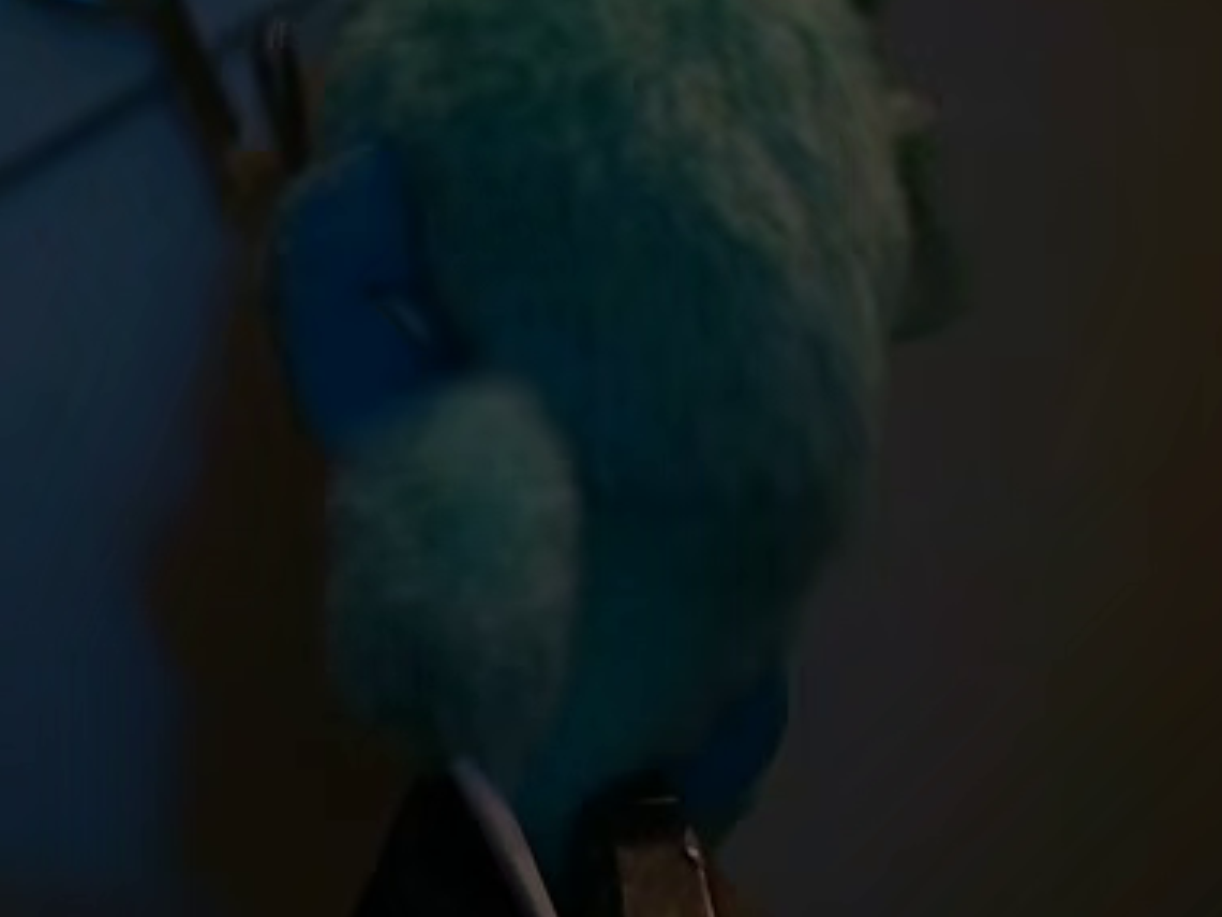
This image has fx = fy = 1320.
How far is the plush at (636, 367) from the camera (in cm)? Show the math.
Actual span ≈ 5.0 cm
Endpoints: (274, 228), (872, 458)
Span in pixels = √((872 - 274)² + (458 - 228)²) = 641 px
Depth = focal length · actual span / span in pixels = 1320 · 5.0 / 641 = 10.3 cm
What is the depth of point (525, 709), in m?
0.09
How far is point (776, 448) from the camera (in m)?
0.10
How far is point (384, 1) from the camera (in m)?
0.11
